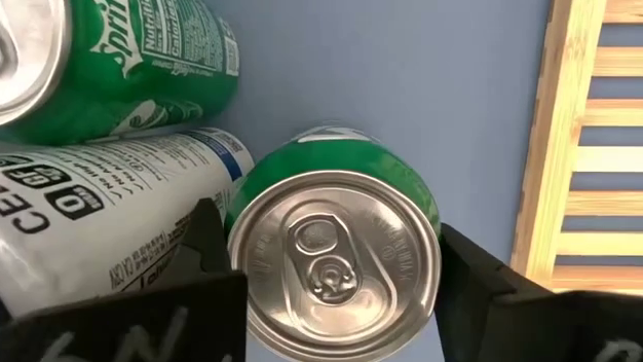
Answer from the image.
[request] Compare the depth of the glossy green aluminium can at column 333, row 267 and the smooth matt blue desk at column 405, row 68; which is closer to the camera? Tell me briefly.
[reply] I'd say the glossy green aluminium can.
[request] I'd like the distance from the camera to the slatted pale unvarnished wooden shelf at column 564, row 150. Tell me briefly.
[reply] Close to 17.3 centimetres.
[request] I need to know: is pixel column 571, row 198 over 10 centimetres from the camera? Yes or no?
[reply] Yes
[request] Estimate the camera's range to pixel column 479, row 34. Tell me briefly.
[reply] I'd say 17.6 centimetres.
[request] What's the camera's distance to pixel column 135, row 84? Tell me briefly.
[reply] Pixel column 135, row 84 sits about 8.8 centimetres away.
[request] How much distance separates the camera from pixel column 572, row 200? Tell me briefly.
[reply] Roughly 19.2 centimetres.
[request] what is the distance from camera to pixel column 469, row 30 minus the distance to pixel column 231, row 241
Tell me briefly.
[reply] Looks like 9.0 centimetres.
